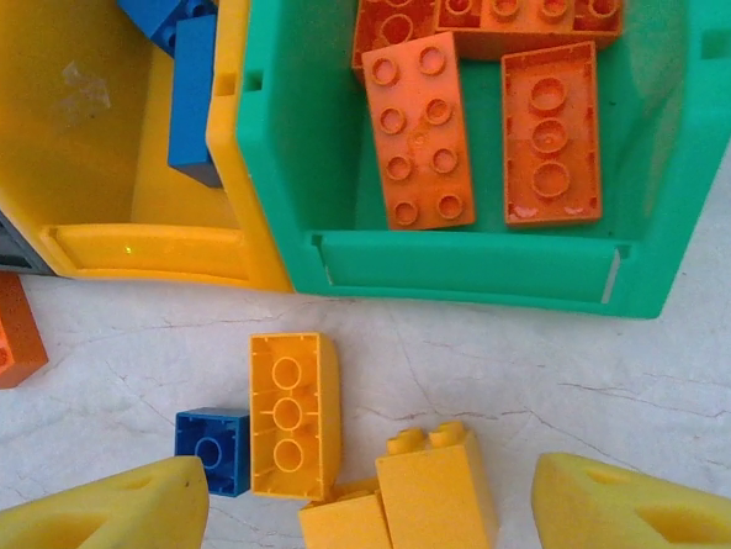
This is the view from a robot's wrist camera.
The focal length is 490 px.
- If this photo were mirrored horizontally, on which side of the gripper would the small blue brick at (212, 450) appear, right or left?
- right
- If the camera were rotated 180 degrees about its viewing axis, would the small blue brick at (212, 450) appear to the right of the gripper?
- yes
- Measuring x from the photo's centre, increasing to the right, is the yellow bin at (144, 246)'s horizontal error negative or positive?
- negative
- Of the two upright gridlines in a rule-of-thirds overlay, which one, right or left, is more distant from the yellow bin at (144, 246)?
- right
